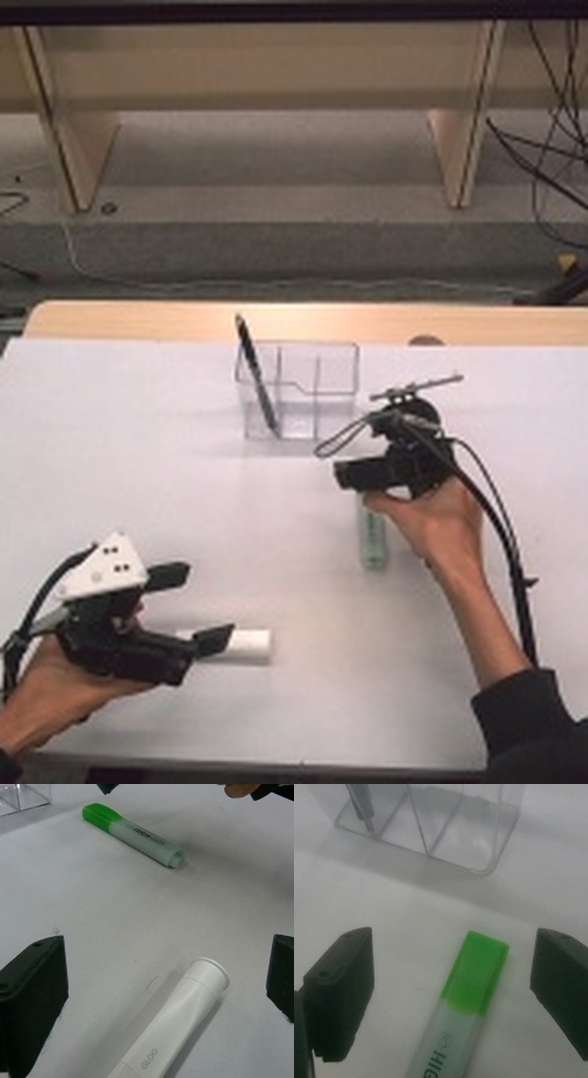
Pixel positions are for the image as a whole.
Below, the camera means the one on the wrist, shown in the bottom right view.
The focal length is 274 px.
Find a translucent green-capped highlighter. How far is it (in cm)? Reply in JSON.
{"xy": [464, 1003], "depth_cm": 13.3}
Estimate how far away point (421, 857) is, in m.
0.18
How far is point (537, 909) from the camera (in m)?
0.16
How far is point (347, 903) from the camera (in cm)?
18.1
